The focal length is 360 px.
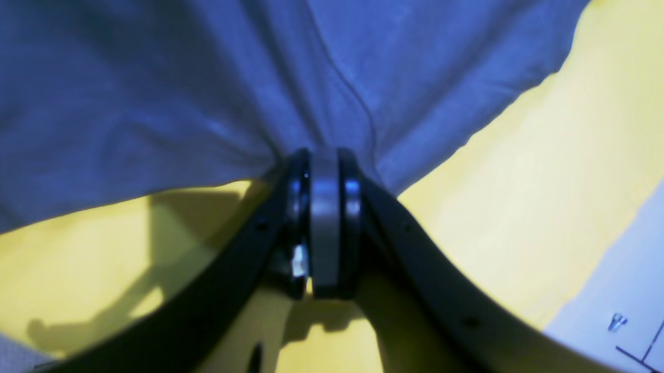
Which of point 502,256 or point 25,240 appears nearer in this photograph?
point 25,240

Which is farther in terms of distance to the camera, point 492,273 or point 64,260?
point 492,273

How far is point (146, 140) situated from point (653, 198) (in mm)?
411

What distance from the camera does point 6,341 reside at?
151mm

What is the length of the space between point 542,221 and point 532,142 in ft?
0.21

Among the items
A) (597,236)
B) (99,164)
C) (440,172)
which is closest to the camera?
(99,164)

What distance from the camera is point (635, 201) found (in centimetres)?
31.6

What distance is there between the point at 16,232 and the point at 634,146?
0.41m

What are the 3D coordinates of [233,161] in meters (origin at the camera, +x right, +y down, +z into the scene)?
(-0.043, -0.011, 0.158)

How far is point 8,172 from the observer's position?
0.13 meters

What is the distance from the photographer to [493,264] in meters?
0.26

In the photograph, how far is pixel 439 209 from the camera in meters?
0.23

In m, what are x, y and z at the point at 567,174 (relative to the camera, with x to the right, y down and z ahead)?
(0.175, -0.009, 0.269)

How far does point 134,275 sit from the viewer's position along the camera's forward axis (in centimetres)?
16.4

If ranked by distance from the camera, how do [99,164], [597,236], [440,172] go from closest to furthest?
[99,164], [440,172], [597,236]

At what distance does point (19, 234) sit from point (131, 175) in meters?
0.05

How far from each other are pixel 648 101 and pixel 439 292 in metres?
0.33

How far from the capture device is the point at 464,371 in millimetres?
52

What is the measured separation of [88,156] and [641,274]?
0.46 metres

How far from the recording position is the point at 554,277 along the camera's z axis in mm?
294

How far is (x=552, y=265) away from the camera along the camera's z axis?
28.9 centimetres

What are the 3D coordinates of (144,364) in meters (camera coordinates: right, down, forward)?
(-0.025, 0.024, 0.048)
